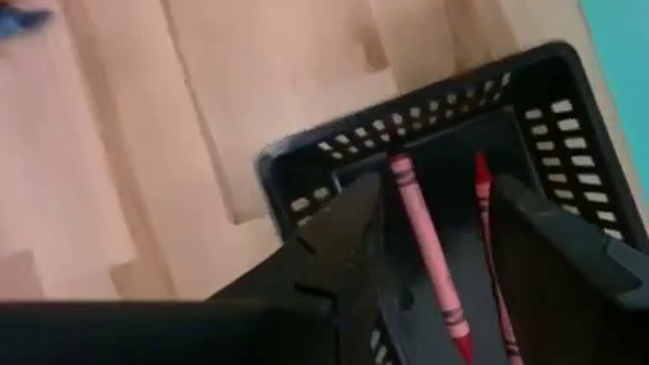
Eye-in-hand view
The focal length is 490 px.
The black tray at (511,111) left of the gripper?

No

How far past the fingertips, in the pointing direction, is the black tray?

10.3 cm

